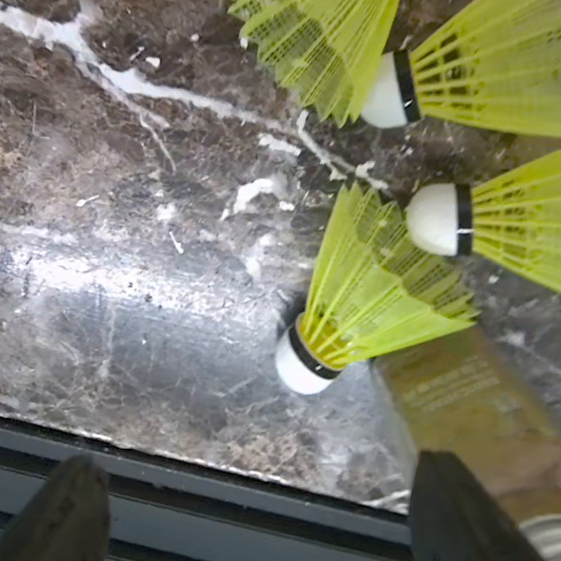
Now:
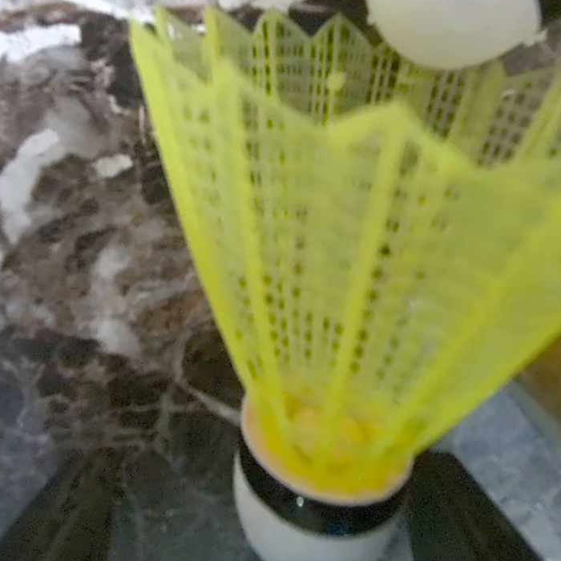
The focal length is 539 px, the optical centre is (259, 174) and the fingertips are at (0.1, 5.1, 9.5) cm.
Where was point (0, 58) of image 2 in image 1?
[266, 144]
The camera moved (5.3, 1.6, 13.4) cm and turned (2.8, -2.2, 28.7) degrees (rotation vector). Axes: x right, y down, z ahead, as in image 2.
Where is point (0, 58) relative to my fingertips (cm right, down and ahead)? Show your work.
Same point in image 1: (266, 144)
Lens distortion: small
Without the rotation = (266, 144) rotated by (-2.8, 2.2, -28.7) degrees = (277, 165)
Parallax in x = 277 - 0 = 277 px
Pixels from centre = 277 - 259 = 18 px
Depth = (focal length · move right - pixels from centre · move ahead) / parallax = (539 · 5.3 - 18 · 13.4) / 277 = (2856.7 - 241.2) / 277 = 2615.5 / 277 = 9.4 cm
Right of the camera = (x - centre x) · depth / focal length = (0 - 259) · 9.4 / 539 = -4.5 cm
Down from the camera = (y - centre y) · depth / focal length = (58 - 174) · 9.4 / 539 = -2.0 cm
From the fingertips = (right, down, depth) - fingertips = (-4.5, -2.0, 9.4) - (0.1, 5.1, 9.5) = (-4.6, -7.1, -0.1) cm
Between the fingers? no
